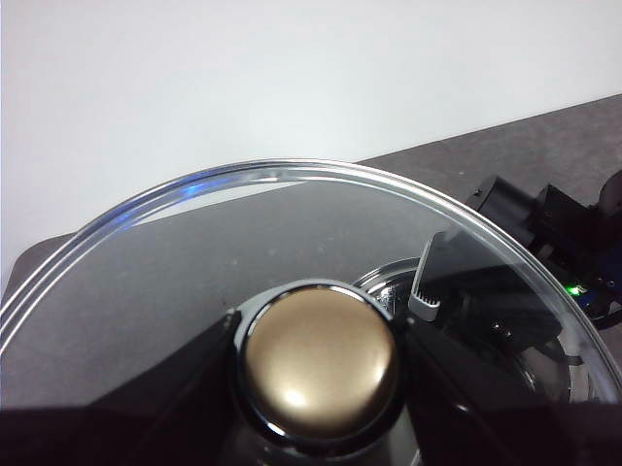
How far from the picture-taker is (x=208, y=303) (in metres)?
0.675

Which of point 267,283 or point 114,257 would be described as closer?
point 267,283

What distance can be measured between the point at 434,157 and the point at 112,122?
617 millimetres

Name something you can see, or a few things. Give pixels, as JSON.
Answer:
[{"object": "glass lid", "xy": [194, 261]}]

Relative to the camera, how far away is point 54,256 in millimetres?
183

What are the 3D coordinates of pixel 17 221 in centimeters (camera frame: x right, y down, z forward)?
(-54.2, -2.1, 79.7)

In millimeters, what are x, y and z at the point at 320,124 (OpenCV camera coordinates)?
(4, -209, 843)

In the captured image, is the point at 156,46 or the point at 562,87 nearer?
the point at 156,46

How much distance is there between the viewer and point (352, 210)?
0.815m

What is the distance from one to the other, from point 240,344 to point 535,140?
978 mm

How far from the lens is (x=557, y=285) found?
0.195 meters

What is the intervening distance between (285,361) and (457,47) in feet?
2.812

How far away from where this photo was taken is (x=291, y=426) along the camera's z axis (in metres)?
0.100

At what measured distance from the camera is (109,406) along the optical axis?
79mm

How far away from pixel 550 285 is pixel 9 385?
678 mm

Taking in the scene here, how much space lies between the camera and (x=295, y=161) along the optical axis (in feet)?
0.708

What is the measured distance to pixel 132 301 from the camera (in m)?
0.695

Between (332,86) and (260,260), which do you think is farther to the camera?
(332,86)
